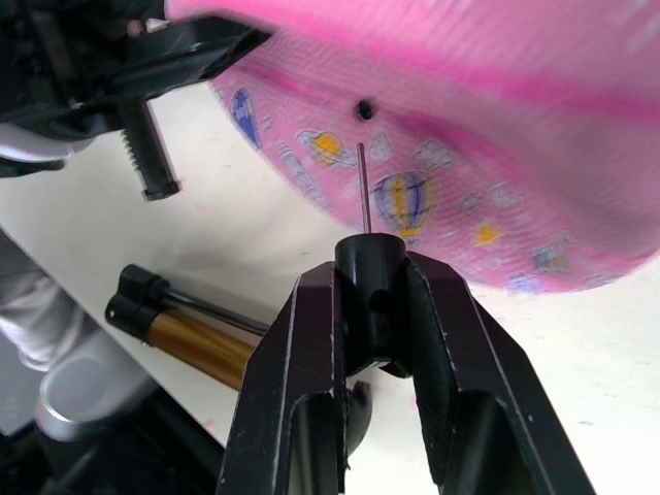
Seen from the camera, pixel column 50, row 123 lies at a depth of 14 centimeters.
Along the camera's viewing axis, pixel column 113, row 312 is 28 centimeters out.
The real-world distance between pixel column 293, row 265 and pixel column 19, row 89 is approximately 16 centimeters.
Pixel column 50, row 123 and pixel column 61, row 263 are 23 centimeters apart.
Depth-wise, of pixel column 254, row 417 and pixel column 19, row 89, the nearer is pixel column 254, row 417.
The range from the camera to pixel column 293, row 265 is 26 centimeters.
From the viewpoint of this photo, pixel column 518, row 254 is 13 centimeters away.
